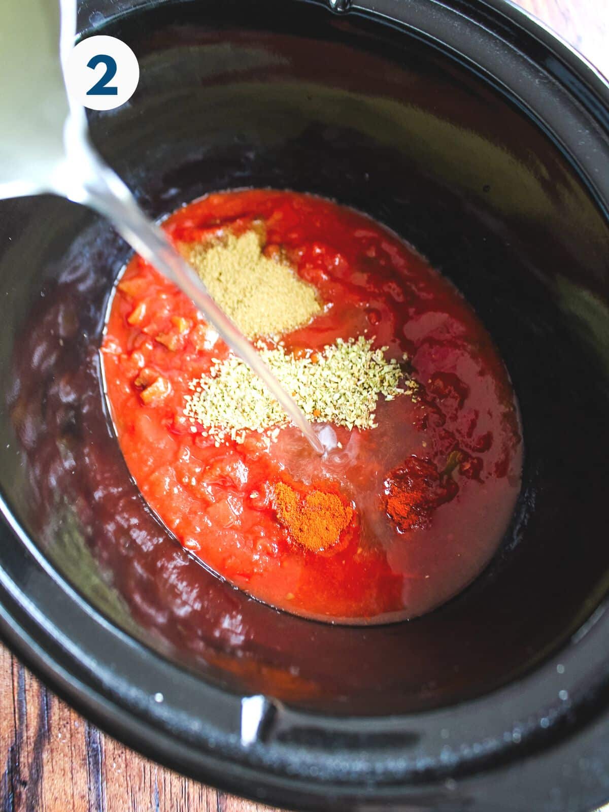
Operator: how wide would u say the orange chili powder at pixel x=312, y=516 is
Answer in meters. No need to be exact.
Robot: 0.03
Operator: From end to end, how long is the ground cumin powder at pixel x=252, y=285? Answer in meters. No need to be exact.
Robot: 0.06
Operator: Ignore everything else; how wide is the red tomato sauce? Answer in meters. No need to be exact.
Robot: 0.16
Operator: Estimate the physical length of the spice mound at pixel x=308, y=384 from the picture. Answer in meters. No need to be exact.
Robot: 0.10
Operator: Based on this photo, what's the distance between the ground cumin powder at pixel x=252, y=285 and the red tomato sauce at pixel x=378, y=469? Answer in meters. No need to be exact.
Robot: 0.10
